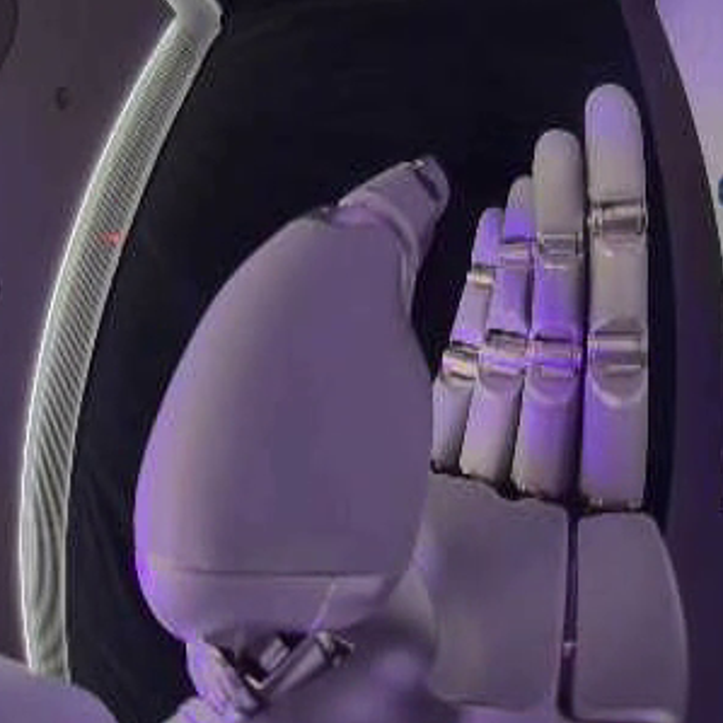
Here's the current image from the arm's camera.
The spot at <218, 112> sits 38.6 in from the camera.
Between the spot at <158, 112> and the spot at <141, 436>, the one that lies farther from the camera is the spot at <158, 112>.
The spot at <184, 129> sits 41.3 in from the camera.
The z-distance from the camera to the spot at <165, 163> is 41.4 in.
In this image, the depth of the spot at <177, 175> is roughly 39.2 in.
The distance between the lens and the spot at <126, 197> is 40.7 in.
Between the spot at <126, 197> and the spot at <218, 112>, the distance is 18.2 in.
